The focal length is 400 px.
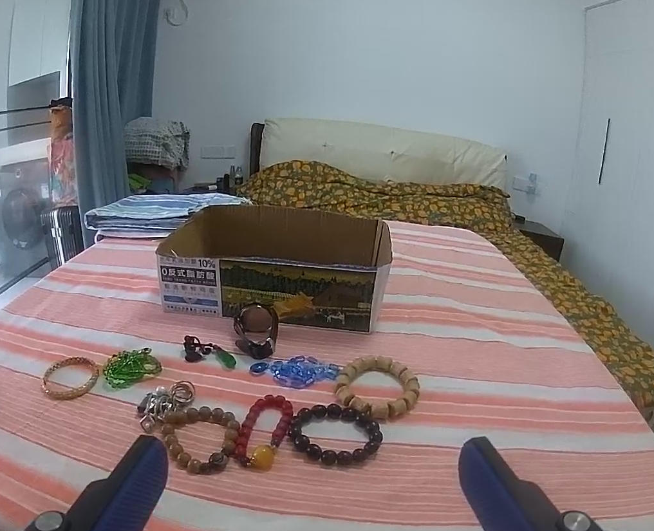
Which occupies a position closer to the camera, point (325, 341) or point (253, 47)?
point (325, 341)

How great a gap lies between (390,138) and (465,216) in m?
0.70

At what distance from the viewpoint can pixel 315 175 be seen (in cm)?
234.6

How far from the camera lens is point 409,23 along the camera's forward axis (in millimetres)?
2344

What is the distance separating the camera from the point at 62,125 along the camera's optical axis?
5.455 feet

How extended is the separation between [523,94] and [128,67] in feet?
8.84

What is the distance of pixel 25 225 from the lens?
2088 mm

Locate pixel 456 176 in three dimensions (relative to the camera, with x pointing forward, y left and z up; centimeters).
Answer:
(251.1, -85.6, 61.1)

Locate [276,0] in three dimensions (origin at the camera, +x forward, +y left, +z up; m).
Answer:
(2.315, 0.323, 1.887)

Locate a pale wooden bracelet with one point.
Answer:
(375, 385)

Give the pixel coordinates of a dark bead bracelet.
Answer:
(336, 434)

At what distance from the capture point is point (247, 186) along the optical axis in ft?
7.90

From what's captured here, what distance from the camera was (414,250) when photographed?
2.608ft

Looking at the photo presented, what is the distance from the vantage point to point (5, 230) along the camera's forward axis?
2134 millimetres

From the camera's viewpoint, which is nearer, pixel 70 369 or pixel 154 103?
pixel 70 369

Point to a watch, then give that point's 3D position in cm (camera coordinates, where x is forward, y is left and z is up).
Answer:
[257, 326], at (45.3, 8.1, -7.0)

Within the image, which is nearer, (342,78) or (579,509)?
(579,509)

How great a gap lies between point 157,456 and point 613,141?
2.95 m

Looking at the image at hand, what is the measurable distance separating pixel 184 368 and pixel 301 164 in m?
2.10

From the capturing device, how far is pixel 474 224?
2.22 metres
